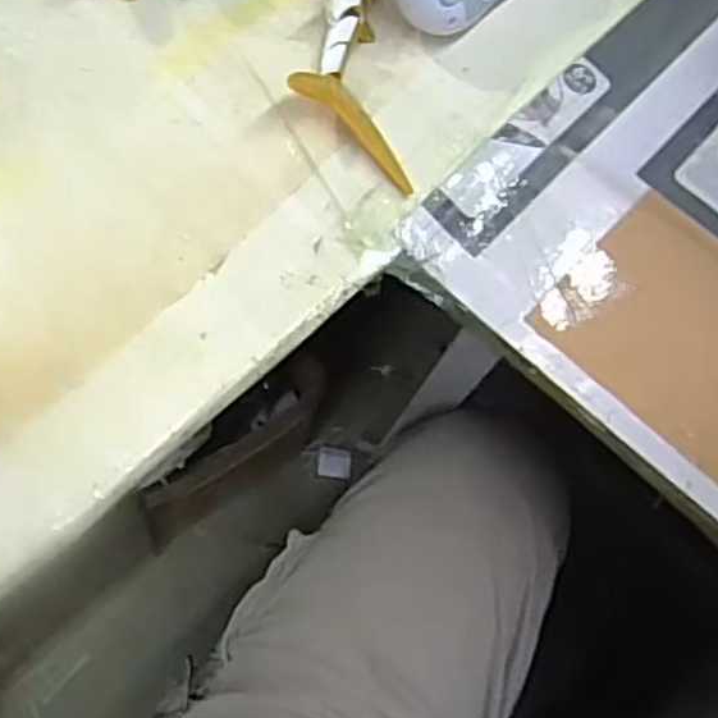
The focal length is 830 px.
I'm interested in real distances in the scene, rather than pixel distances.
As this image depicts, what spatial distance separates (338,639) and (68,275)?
0.848ft

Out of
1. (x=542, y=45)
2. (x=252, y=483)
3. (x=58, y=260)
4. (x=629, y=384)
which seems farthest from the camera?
(x=252, y=483)

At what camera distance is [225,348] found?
0.392 metres

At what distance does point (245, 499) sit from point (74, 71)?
790mm

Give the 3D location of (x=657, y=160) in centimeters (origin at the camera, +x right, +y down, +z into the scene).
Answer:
(16.2, -11.2, 48.7)

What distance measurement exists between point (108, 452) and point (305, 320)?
0.371 feet

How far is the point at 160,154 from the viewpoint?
427mm

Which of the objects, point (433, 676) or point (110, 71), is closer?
point (110, 71)

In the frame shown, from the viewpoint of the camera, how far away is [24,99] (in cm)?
43.4

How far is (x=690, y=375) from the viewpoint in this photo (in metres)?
0.443

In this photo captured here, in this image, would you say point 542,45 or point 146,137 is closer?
point 146,137

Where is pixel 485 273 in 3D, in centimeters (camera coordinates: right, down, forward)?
(6.2, -4.5, 43.9)

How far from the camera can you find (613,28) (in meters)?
0.503

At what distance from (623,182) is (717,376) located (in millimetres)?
112

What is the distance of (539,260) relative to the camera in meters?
0.445

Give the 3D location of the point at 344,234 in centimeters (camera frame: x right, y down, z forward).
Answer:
(-0.8, -6.5, 42.6)

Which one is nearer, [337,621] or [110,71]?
[110,71]

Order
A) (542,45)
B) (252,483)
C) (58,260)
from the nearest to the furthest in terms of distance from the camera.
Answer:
1. (58,260)
2. (542,45)
3. (252,483)

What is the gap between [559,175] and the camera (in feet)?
1.525

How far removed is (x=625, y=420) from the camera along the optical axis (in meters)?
0.429

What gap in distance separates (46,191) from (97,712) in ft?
2.808

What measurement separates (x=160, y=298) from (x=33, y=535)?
0.124m

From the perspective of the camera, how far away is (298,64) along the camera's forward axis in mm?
463
